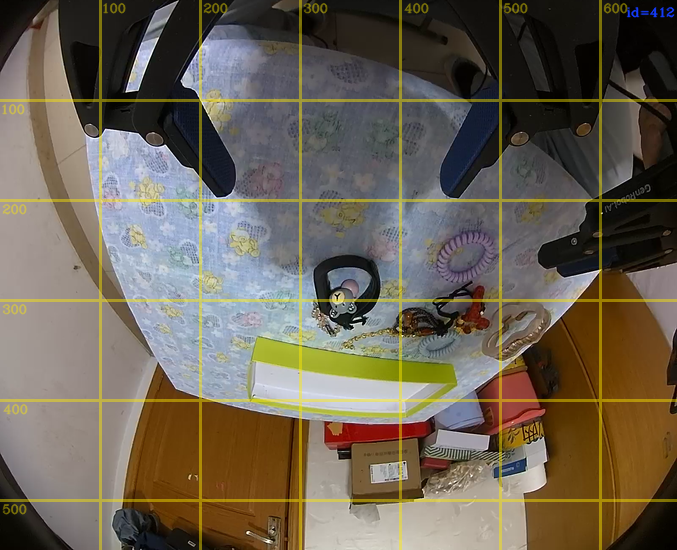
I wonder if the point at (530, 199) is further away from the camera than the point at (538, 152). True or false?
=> True.
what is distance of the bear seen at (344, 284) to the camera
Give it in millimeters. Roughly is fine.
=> 225
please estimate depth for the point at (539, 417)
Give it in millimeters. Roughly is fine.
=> 641
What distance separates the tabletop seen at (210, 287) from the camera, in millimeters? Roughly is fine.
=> 233
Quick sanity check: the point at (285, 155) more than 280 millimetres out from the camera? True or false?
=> False.
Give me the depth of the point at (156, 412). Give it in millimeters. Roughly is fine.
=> 947
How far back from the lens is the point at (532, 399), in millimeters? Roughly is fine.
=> 679
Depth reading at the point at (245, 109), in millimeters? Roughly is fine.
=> 133
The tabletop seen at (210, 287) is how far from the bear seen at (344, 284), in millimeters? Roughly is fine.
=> 130
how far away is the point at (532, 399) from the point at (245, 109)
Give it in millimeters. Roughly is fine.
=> 1120
